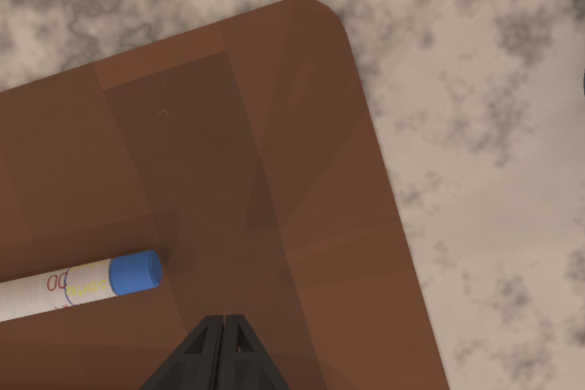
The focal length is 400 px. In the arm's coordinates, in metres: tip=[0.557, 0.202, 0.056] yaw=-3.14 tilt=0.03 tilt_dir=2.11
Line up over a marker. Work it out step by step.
Marker: pixel (43, 292)
Spot straight below the gripper: (227, 294)
Gap right in the picture ≈ -0.058 m
Gap up in the picture ≈ 0.009 m
Picture right, in the arm's axes = (cos(yaw), sin(yaw)) = (cos(-3.14), sin(-3.14)) = (-1.000, -0.002)
Picture up, in the arm's axes = (-sin(yaw), cos(yaw)) = (0.002, -1.000)
Move = gap right × picture right + gap up × picture up = -0.058 × (-1.000, -0.002) + 0.009 × (0.002, -1.000) = (0.058, -0.009) m
New position = tip + move = (0.557, 0.202) + (0.058, -0.009) = (0.615, 0.193) m
Length of the move = √(0.058² + (-0.009)²) = 0.059 m
Already lined up (within 0.02 m)? 0.059 ≥ 0.02, so no
